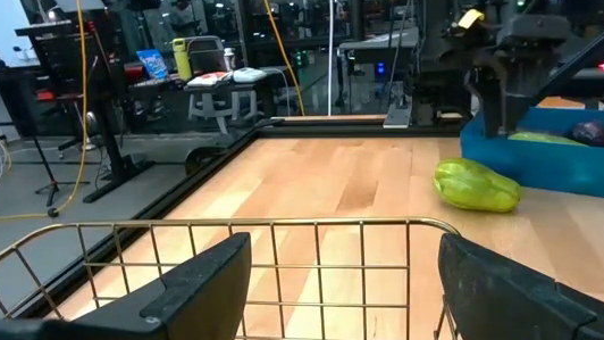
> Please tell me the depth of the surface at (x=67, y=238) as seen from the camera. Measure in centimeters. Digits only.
175.8
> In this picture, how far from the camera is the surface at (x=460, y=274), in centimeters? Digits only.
9.0
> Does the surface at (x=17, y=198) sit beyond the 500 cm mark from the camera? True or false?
false
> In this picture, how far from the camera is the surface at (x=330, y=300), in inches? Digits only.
13.4
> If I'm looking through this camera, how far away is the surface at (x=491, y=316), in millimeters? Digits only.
77
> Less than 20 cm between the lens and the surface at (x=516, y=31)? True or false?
false
